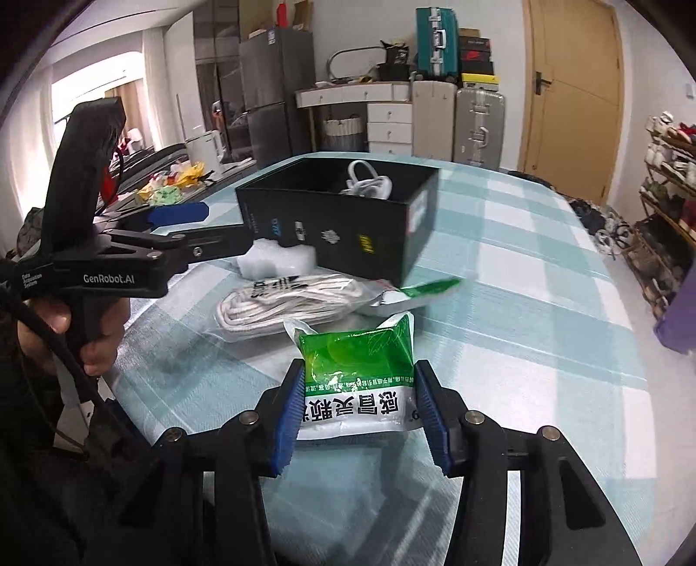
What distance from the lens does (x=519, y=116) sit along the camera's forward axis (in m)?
1.483

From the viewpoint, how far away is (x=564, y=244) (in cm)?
27.3

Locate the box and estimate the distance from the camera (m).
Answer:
(339, 218), 0.199 m

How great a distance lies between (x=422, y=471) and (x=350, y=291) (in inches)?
4.50

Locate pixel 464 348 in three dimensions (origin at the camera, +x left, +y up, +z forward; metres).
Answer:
(-0.070, -0.032, 0.169)

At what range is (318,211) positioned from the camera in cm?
20.3

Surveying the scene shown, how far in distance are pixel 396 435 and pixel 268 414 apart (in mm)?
79

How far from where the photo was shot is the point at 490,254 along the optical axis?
252 mm

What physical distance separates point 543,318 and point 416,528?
0.595ft

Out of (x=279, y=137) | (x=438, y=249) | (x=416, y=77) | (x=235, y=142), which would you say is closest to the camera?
(x=438, y=249)

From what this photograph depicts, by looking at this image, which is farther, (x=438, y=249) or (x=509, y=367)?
(x=438, y=249)

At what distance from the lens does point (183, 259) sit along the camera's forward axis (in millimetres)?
111

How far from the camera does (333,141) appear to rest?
186.8cm

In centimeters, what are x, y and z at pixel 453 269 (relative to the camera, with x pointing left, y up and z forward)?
(-8.5, 2.9, 23.4)

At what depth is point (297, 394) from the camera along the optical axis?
0.318 feet

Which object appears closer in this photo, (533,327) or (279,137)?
(533,327)

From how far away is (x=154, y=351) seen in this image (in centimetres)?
17.1

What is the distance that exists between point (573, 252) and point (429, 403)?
318 mm
